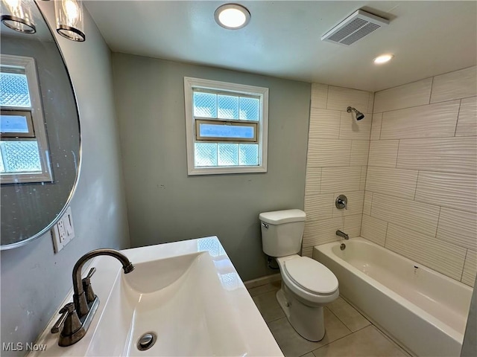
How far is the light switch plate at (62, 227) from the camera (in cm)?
65.8
